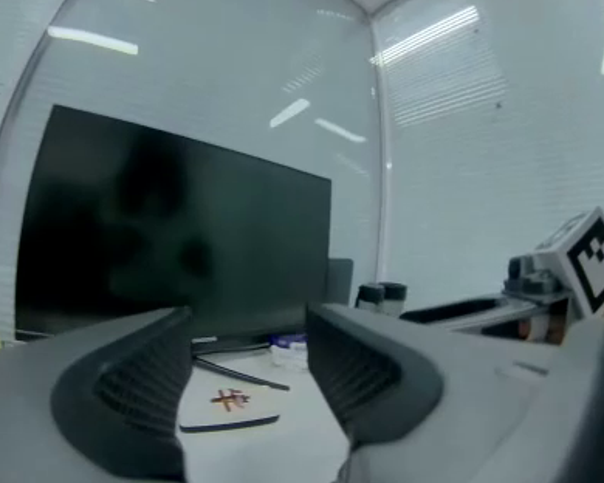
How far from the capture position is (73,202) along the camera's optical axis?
22.4cm

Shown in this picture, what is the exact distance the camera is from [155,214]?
31.0 cm

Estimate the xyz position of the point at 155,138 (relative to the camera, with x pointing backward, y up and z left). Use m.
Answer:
(-0.295, 0.159, 0.228)

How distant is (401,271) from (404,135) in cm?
56.3

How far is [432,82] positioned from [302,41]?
566mm

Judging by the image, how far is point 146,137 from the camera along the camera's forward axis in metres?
0.28

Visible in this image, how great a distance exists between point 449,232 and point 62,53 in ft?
4.14

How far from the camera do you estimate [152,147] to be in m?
0.29

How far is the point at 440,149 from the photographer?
2.700 feet

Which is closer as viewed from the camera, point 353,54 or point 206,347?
point 206,347

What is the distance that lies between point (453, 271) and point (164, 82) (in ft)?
3.50

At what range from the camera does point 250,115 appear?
0.57 metres

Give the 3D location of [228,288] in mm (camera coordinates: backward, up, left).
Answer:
(-409, -88, 129)

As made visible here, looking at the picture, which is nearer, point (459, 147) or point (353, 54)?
point (459, 147)

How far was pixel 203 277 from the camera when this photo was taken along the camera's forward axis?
1.229ft

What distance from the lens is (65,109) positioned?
0.19m

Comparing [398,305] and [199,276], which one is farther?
[398,305]
